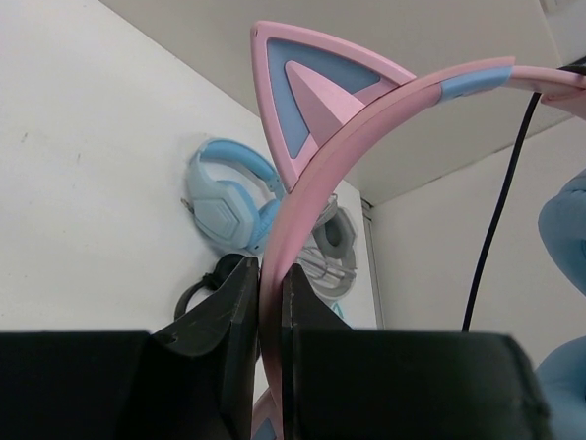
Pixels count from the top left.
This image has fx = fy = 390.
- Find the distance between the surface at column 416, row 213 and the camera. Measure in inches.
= 43.2
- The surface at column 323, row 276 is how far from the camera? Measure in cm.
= 83.3
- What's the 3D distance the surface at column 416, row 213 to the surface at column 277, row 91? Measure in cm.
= 102.9
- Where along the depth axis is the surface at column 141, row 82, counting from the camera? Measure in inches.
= 25.5
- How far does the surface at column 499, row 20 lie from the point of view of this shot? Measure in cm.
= 68.8
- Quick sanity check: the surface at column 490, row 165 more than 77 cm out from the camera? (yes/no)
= Yes
